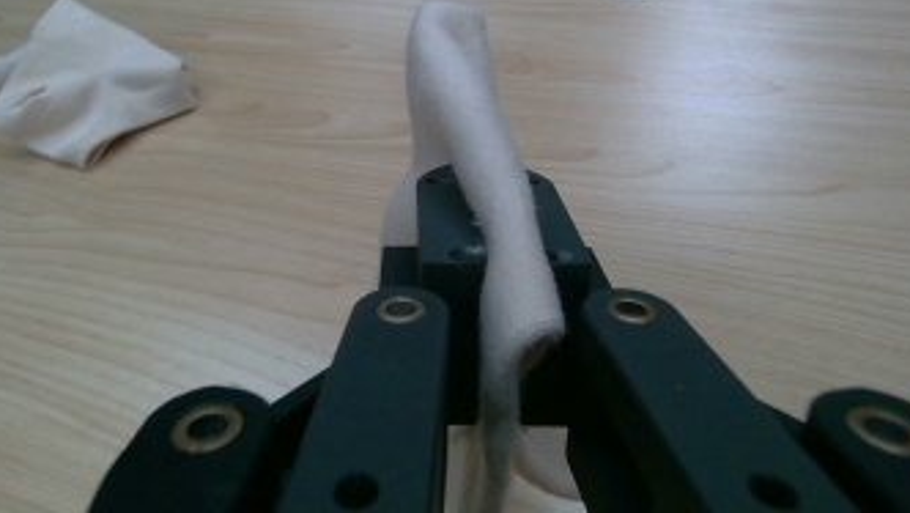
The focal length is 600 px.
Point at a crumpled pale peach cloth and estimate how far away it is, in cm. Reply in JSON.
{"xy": [78, 83], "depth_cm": 30.8}
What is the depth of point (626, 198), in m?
0.247
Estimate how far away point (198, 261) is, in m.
0.250
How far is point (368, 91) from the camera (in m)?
0.318
